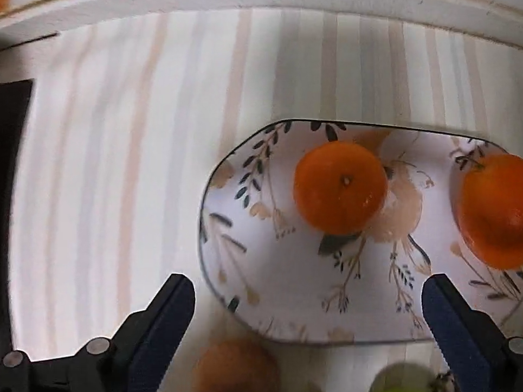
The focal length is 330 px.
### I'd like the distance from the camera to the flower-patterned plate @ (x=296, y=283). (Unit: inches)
approx. 9 in

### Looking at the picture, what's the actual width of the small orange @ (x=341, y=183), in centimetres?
approx. 6 cm

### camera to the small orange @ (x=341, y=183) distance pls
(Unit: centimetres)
approx. 20 cm

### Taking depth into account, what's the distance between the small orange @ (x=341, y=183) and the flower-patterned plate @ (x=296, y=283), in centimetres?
approx. 9 cm

